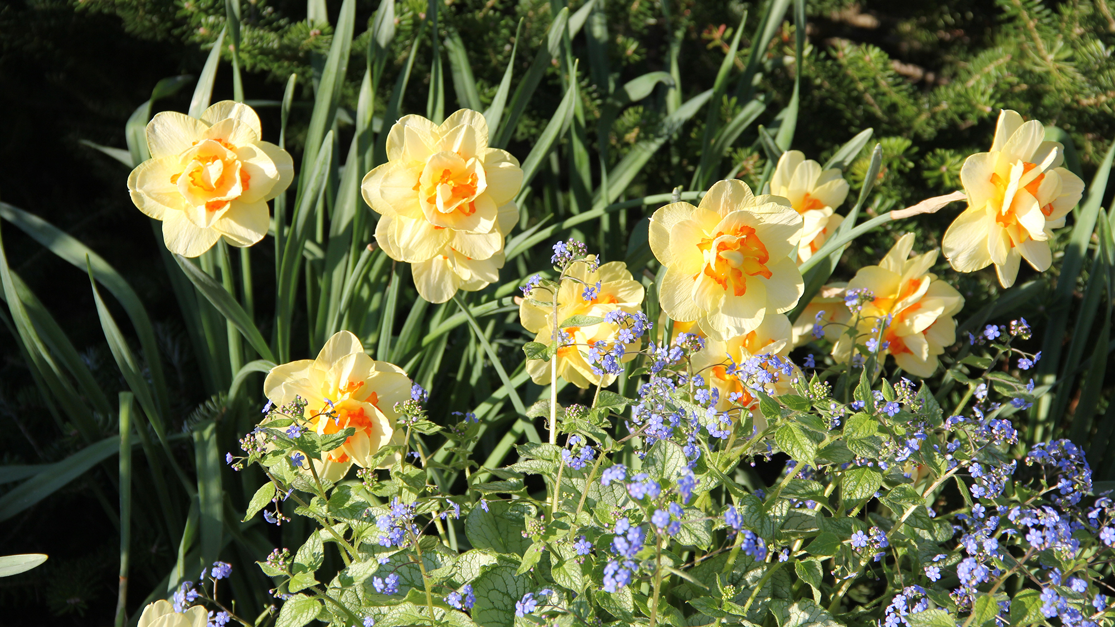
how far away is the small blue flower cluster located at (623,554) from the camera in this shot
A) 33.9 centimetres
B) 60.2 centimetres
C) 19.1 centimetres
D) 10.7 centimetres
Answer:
A
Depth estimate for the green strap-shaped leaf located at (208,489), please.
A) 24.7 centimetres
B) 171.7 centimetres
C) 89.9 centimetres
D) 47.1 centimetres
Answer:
D
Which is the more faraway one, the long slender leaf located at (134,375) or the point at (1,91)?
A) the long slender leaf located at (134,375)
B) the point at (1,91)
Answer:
B
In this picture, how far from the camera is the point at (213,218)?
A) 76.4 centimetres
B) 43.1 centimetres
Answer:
B
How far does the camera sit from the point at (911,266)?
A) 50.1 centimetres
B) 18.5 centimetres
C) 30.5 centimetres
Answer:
A
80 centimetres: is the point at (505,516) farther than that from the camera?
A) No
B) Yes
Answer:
A
